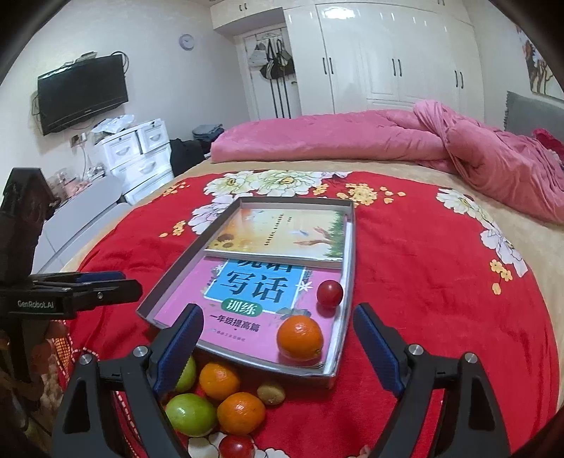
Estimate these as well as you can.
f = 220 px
- estimated width of the small red tomato @ column 330, row 291: 3 cm.
- distance the pink quilt @ column 445, row 142 to the small red tomato @ column 330, row 291: 62 cm.
- farther from viewpoint the small red tomato @ column 330, row 291 vs the pink quilt: The pink quilt.
